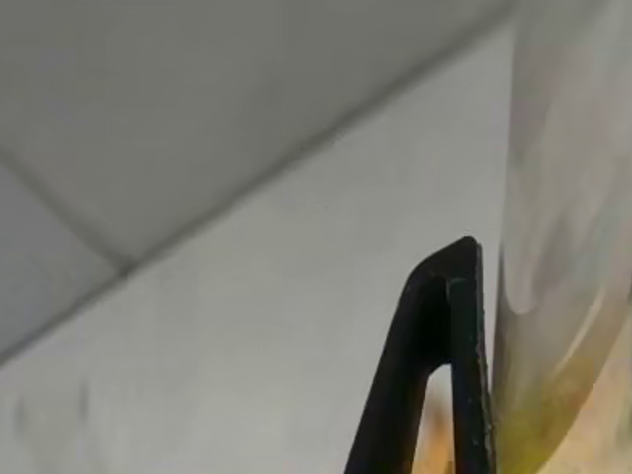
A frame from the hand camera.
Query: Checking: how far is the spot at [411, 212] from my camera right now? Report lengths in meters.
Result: 0.457 meters
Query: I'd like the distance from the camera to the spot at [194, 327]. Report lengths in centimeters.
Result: 46.7 centimeters
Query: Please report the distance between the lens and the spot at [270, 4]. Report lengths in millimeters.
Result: 415 millimeters
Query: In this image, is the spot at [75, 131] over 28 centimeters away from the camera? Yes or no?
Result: Yes
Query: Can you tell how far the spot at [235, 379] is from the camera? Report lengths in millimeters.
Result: 448 millimeters
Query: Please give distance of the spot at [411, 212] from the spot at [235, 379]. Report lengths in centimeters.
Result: 10.4 centimeters
